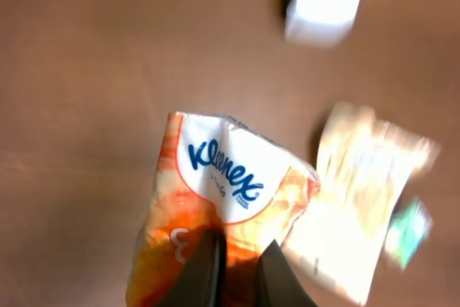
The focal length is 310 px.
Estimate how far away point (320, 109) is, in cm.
43.1
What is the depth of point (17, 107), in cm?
34.0
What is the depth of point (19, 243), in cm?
32.7
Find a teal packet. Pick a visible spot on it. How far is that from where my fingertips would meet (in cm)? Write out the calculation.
Where the fingertips would meet: pixel (233, 246), depth ≈ 9.5 cm
Teal packet: pixel (410, 223), depth ≈ 41.3 cm
Ahead = object depth − fingertip depth = 41.3 − 9.5 = 31.8 cm
Right of the fingertips ≈ 23.9 cm
Down from the fingertips ≈ 8.1 cm
Straight-line distance = √(ahead² + right² + down²) = √(31.8² + 23.9² + 8.1²) = 40.6 cm
